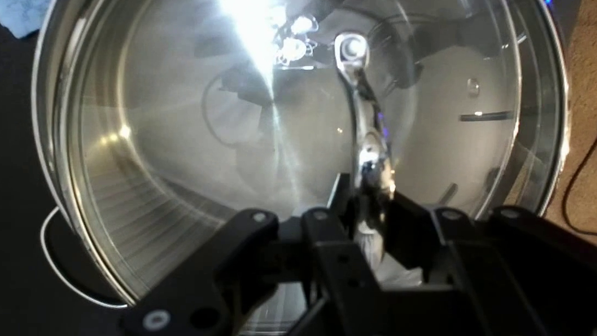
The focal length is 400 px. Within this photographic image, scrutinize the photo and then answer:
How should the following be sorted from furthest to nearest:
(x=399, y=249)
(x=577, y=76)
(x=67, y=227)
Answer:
1. (x=577, y=76)
2. (x=67, y=227)
3. (x=399, y=249)

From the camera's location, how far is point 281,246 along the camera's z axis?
0.380 ft

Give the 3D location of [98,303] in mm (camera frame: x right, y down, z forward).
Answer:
(-168, 115, 334)

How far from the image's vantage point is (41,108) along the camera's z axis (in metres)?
0.177

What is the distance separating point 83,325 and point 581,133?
1.408 metres

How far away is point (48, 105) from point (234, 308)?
0.458 feet

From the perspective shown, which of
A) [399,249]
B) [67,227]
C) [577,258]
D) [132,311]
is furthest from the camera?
[67,227]

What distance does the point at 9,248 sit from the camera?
31.4 centimetres

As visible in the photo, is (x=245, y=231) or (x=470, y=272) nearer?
(x=470, y=272)

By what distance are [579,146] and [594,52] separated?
0.921 feet

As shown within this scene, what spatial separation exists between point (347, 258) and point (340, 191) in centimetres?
5.3

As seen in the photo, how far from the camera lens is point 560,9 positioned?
33.1 cm

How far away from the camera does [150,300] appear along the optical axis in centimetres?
8.9

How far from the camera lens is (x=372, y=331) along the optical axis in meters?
0.073

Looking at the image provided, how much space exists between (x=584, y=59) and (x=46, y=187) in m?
1.376

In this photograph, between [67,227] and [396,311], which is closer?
[396,311]

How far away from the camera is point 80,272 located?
1.077ft

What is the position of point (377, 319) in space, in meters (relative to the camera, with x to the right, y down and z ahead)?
(0.015, 0.028, 0.076)

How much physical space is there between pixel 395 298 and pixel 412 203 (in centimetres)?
5.1

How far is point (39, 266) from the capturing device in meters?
0.322

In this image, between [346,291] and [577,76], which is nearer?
[346,291]

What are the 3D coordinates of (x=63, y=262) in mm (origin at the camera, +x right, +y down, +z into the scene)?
(-193, 78, 324)

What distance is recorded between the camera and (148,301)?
0.088m
